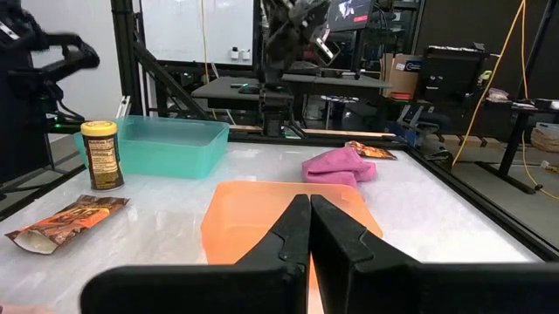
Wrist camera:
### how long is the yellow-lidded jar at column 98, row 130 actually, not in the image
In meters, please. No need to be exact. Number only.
0.11

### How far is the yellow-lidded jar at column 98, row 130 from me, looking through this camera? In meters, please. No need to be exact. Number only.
0.41

